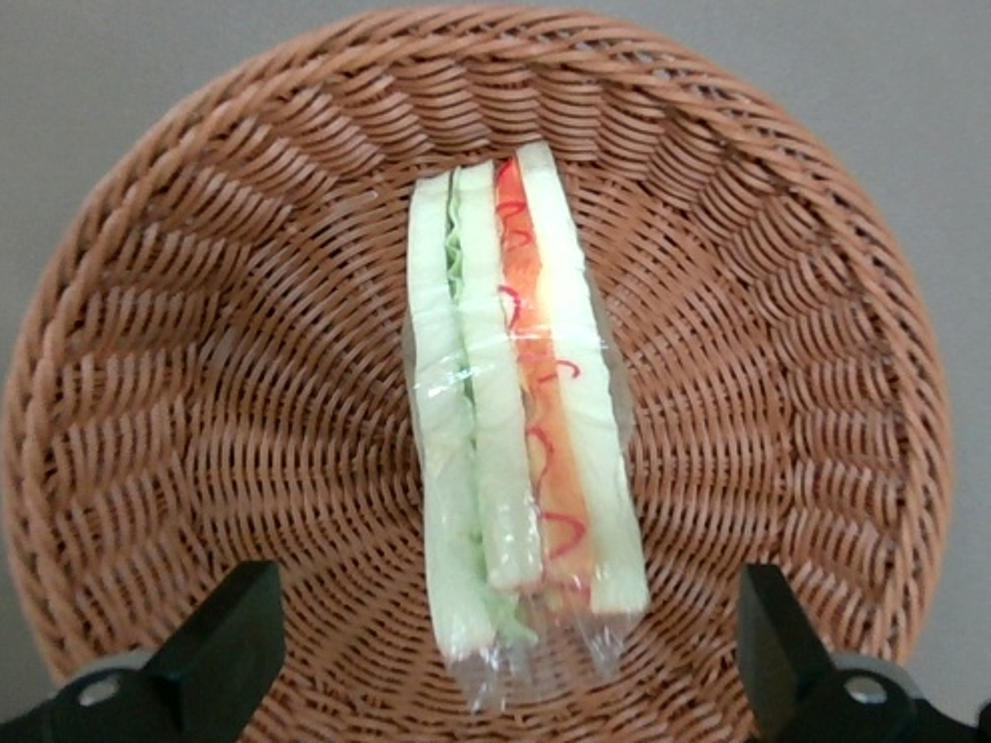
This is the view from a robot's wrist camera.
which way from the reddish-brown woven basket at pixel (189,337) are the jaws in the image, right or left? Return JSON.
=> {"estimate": "right"}
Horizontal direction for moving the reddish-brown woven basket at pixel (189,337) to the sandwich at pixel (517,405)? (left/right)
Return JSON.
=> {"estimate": "right"}
